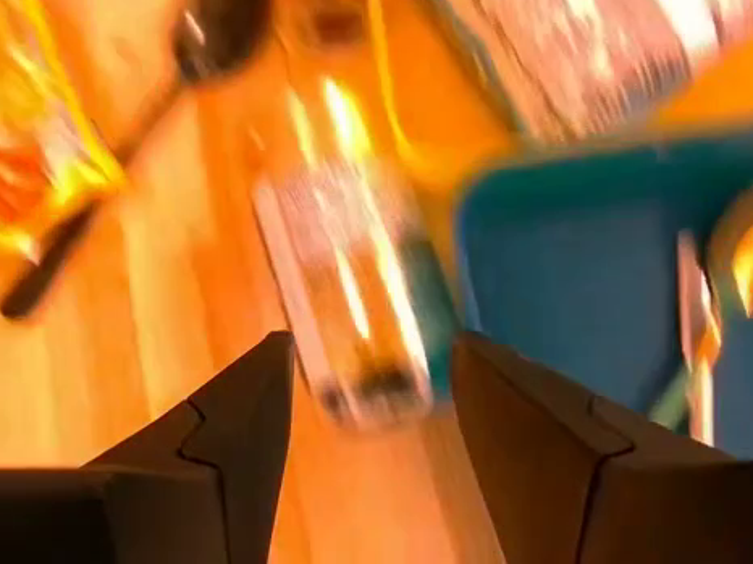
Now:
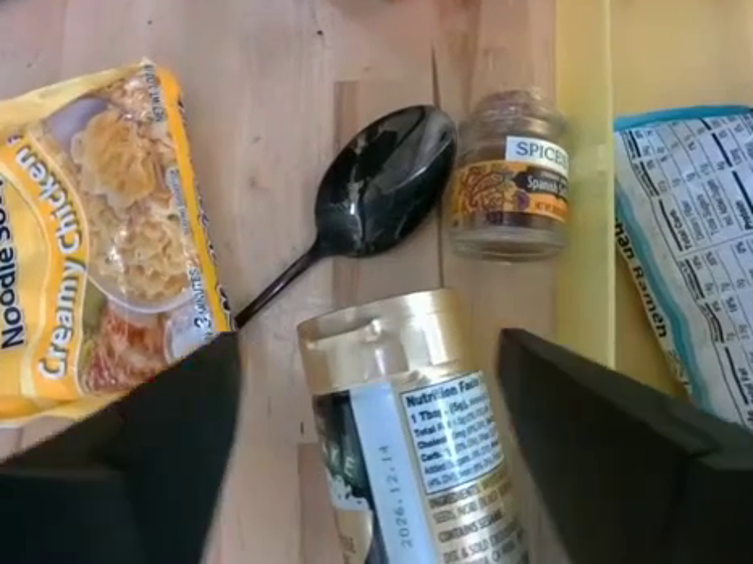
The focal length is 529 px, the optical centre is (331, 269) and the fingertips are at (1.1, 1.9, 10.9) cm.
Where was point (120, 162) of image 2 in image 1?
out of view
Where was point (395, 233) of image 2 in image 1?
[236, 43]
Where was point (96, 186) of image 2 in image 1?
out of view
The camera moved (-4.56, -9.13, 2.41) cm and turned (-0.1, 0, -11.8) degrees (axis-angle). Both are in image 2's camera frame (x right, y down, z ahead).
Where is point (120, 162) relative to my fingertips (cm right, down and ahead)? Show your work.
Match in image 1: out of view, so can't triangulate
Depth ≈ 19.6 cm
Right of the camera = (x - centre x) × depth / focal length = (120 - 331) × 19.6 / 529 = -7.8 cm
Down from the camera = (y - centre y) × depth / focal length = (162 - 269) × 19.6 / 529 = -4.0 cm
From the fingertips = (right, down, depth) - fingertips = (-7.8, -4.0, 19.6) - (1.1, 1.9, 10.9) = (-8.9, -5.9, 8.7) cm
Between the fingers? no
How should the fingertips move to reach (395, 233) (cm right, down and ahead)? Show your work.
Match in image 1: (236, 43)
Lens distortion: small
Without the rotation = (236, 43) rotated by (0.1, 0, 11.8) degrees = (284, 27)
Parallax in y = 27 - 233 = -206 px
Pixels from centre = 27 - 269 = -242 px
Depth = (focal length × move down - pixels from centre × move ahead) / parallax = (529 × (-9.13) - (-242) × 2.41) / (-206) = (-4829.77 - (-583.22)) / (-206) = -4246.55 / (-206) = 20.6 cm
Right of the camera = (x - centre x) × depth / focal length = (395 - 331) × 20.6 / 529 = 2.5 cm
Down from the camera = (y - centre y) × depth / focal length = (233 - 269) × 20.6 / 529 = -1.4 cm
From the fingertips = (right, down, depth) - fingertips = (2.5, -1.4, 20.6) - (1.1, 1.9, 10.9) = (1.4, -3.3, 9.7) cm
Between the fingers? no
